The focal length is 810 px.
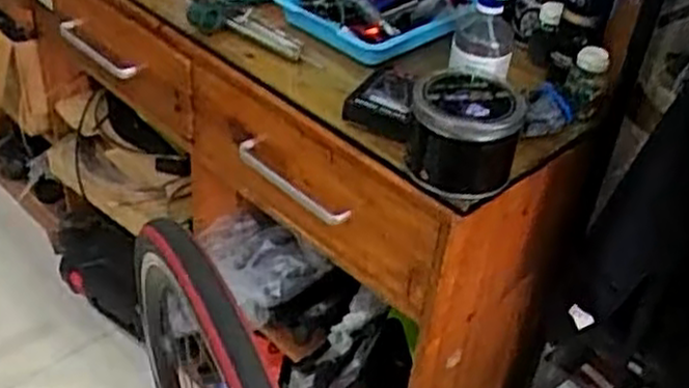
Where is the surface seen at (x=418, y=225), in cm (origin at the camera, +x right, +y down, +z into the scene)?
(9.2, 3.9, 100.2)

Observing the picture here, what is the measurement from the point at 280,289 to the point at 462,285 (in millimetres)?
394

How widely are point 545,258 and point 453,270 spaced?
266 millimetres

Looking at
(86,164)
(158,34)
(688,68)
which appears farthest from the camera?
(86,164)

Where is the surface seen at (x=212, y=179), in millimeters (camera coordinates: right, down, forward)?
(-218, -23, 1334)

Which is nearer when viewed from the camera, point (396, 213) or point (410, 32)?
point (396, 213)

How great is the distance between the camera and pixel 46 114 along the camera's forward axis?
5.692 ft

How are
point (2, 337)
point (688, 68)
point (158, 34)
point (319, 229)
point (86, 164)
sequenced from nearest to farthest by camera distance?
point (688, 68)
point (319, 229)
point (158, 34)
point (86, 164)
point (2, 337)

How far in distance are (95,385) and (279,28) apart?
844 mm

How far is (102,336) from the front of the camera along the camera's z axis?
5.577 ft

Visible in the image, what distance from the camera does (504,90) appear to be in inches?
37.08

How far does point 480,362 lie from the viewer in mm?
1256

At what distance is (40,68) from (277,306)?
0.748 metres

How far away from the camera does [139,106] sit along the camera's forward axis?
1.389m

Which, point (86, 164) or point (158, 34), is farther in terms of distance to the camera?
point (86, 164)

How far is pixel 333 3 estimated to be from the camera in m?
1.288

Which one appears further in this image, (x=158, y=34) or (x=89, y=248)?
(x=89, y=248)

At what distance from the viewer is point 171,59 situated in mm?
1254

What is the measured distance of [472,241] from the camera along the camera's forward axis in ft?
3.264

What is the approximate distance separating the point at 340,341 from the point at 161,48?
0.541 meters

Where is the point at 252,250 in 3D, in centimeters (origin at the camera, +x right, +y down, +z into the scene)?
(-15.7, 9.7, 138.4)

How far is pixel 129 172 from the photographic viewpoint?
1553 mm

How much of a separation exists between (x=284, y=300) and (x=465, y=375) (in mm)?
317
